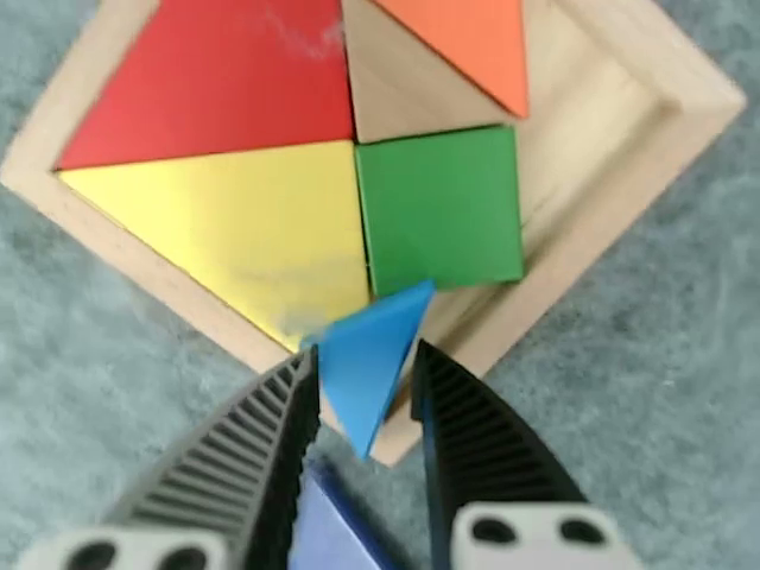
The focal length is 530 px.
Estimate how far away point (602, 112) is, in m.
0.124
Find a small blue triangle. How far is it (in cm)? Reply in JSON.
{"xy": [372, 348], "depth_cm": 12.1}
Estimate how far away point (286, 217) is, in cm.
12.5
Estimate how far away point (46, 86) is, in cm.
12.8
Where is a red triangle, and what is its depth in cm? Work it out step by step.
Pixel: (214, 77)
Edge pixels: (106, 86), (344, 60)
Apparent size = sqrt((344 - 106)^2 + (86 - 60)^2) = 239 px
Actual size ≈ 5.3 cm
Depth = focal length * actual size / apparent size = 530 * 5.3 / 239 = 11.8 cm
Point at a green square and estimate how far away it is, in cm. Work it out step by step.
Pixel: (439, 208)
Edge pixels: (363, 221), (518, 201)
Apparent size = sqrt((518 - 363)^2 + (221 - 201)^2) = 156 px
Actual size ≈ 3.6 cm
Depth = focal length * actual size / apparent size = 530 * 3.6 / 156 = 12.2 cm
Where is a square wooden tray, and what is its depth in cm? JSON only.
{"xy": [624, 178], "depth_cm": 12.6}
